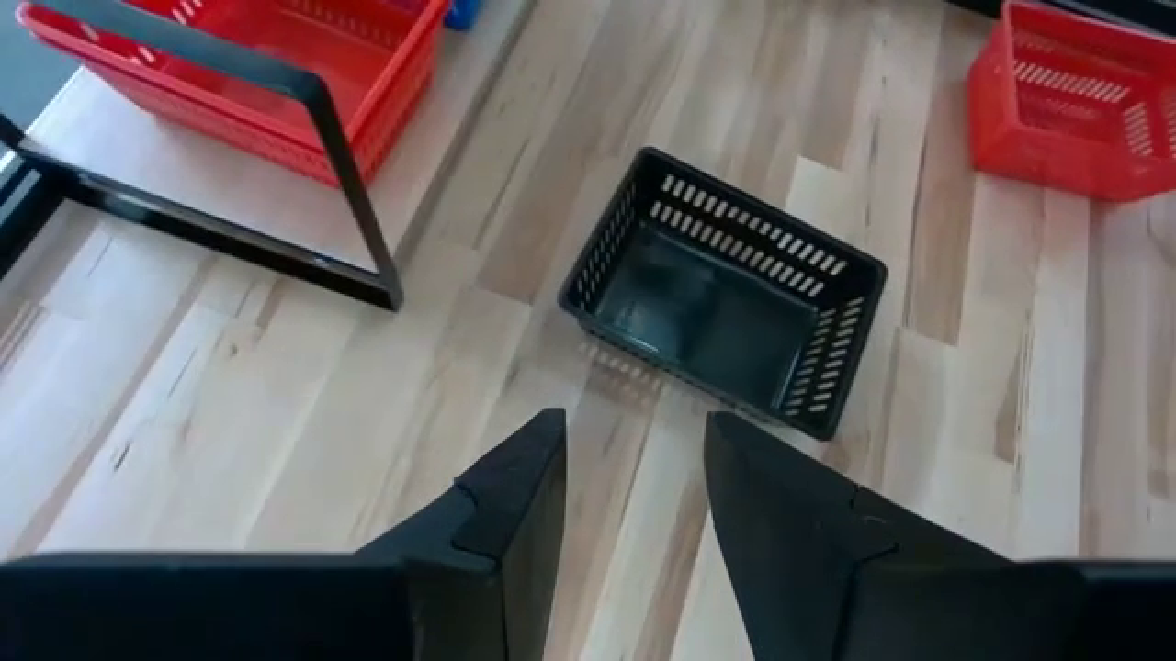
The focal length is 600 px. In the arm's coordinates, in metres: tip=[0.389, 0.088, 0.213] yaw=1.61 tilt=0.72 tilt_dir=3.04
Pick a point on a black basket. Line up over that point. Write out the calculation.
Black basket: pixel (728, 292)
Where the gripper would land: (564, 523)
Error right in the picture ~ 0.104 m
Error up in the picture ~ 0.141 m
Picture right, in the arm's axes = (cos(yaw), sin(yaw)) = (cos(1.61), sin(1.61)) = (-0.039, 0.999)
Picture up, in the arm's axes = (-sin(yaw), cos(yaw)) = (-0.999, -0.039)
Move = error right * picture right + error up * picture up = 0.104 * (-0.039, 0.999) + 0.141 * (-0.999, -0.039) = (-0.145, 0.098) m
Target = tip + move = (0.389, 0.088) + (-0.145, 0.098) = (0.244, 0.186) m
Length of the move = sqrt((-0.145)**2 + 0.098**2) = 0.175 m
Lined up already (within 0.02 m)? 0.175 >= 0.02, so no
